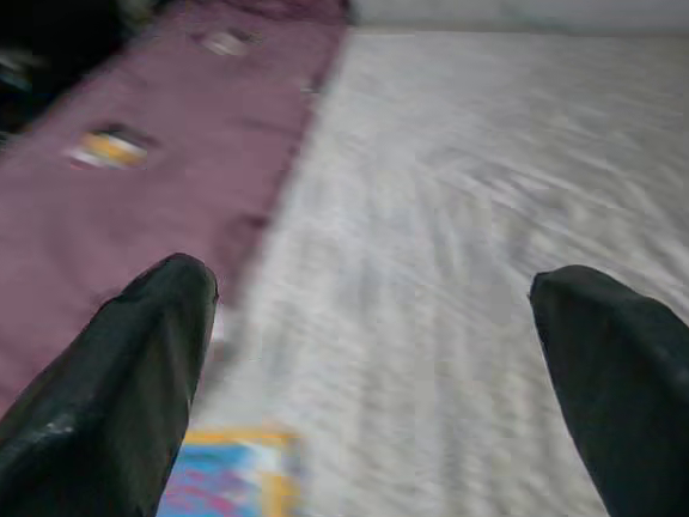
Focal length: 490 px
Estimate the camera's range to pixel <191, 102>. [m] 0.816
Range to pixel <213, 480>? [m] 0.336
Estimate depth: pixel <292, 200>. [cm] 62.5
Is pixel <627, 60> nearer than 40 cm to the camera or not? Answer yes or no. No
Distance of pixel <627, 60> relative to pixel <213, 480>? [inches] 46.3
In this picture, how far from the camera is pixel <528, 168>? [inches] 27.3
